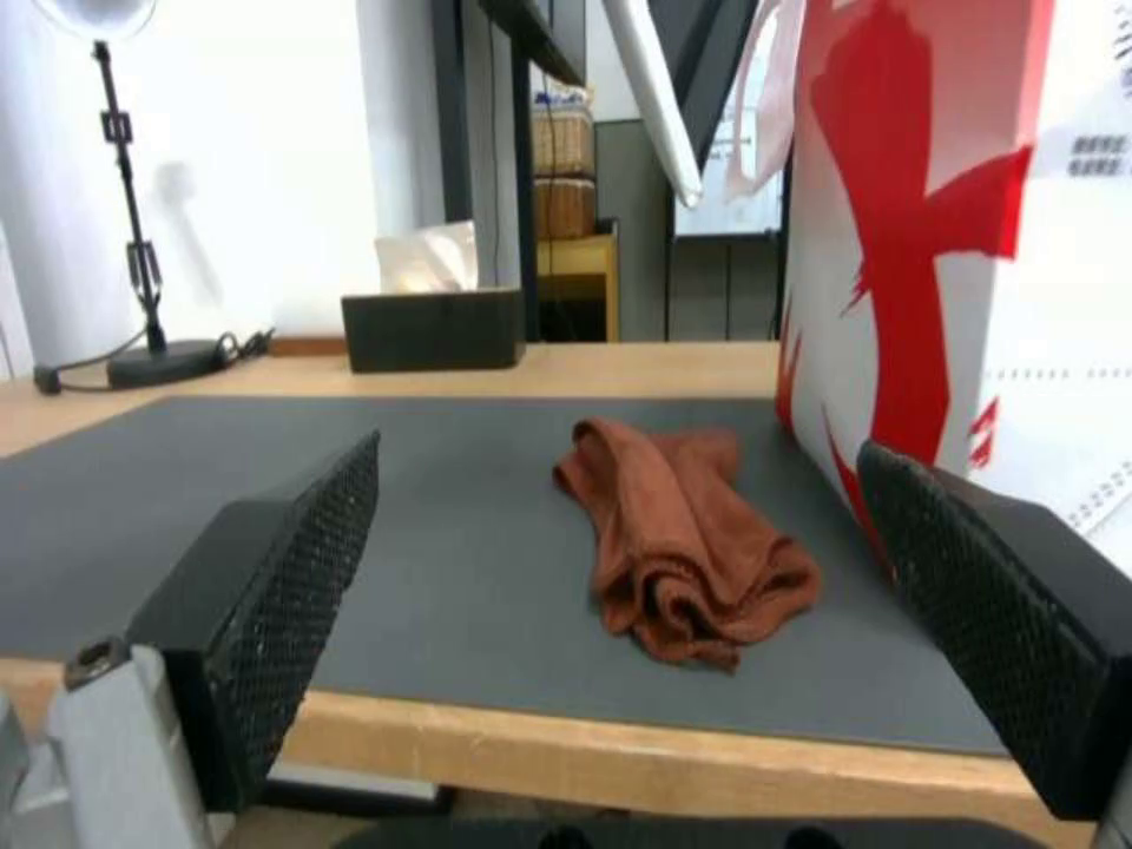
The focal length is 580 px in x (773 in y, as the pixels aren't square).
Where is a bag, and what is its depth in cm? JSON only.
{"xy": [945, 237], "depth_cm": 25.3}
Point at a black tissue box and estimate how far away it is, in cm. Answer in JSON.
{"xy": [430, 330], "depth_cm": 76.4}
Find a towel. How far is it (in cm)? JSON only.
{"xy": [678, 537], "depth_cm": 28.0}
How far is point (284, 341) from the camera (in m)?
0.917
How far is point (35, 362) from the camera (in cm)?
102.9
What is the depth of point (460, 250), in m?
0.772
